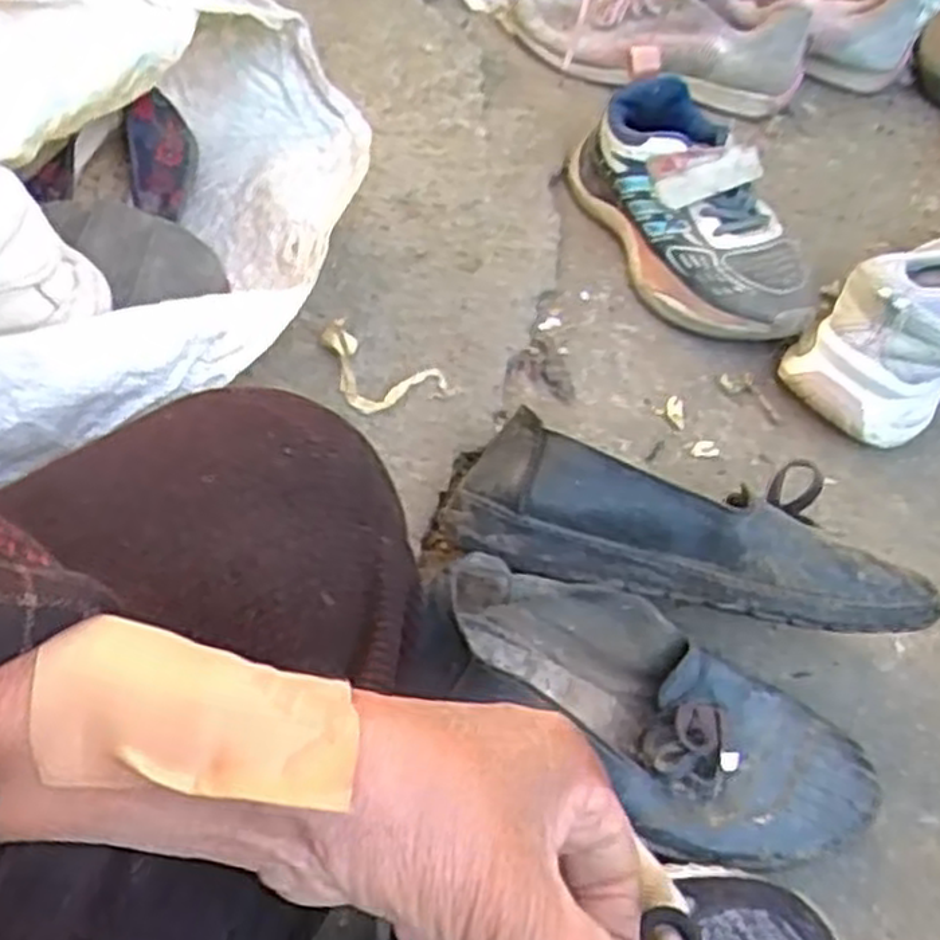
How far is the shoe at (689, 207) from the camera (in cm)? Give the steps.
Edge pixels: (620, 89), (780, 340)
Real span parallel to the image plane ≈ 19.3 cm
Apparent span = sqrt((780 - 620)^2 + (340 - 89)^2) = 298 px
Focal length ≈ 980 px
Distance = focal length * real span / apparent span = 980 * 19.3 / 298 = 63.5 cm
